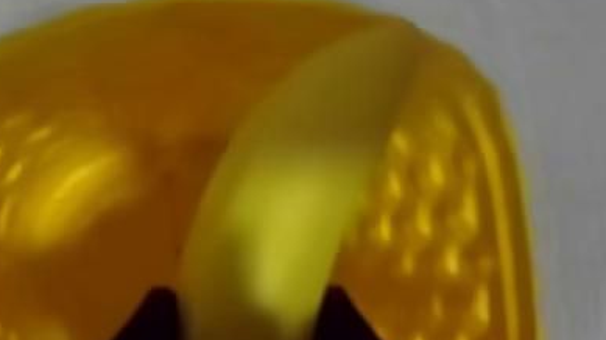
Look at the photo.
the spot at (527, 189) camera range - 29 cm
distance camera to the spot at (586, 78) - 30 cm
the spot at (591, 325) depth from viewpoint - 29 cm
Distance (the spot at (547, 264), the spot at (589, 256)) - 3 cm
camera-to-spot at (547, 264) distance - 28 cm
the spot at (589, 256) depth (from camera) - 29 cm
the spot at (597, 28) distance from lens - 31 cm
